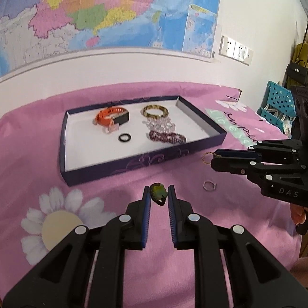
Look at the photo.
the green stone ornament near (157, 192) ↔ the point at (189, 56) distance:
0.477 m.
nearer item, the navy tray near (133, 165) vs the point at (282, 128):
The navy tray near (133, 165).
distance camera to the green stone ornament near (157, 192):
0.124 m.
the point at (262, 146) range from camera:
0.148 m.
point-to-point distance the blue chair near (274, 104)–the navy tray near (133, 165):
1.049 m.
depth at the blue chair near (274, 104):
0.697 m.
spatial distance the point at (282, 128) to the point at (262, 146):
0.907 m.
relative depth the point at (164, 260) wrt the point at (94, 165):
-0.050 m.
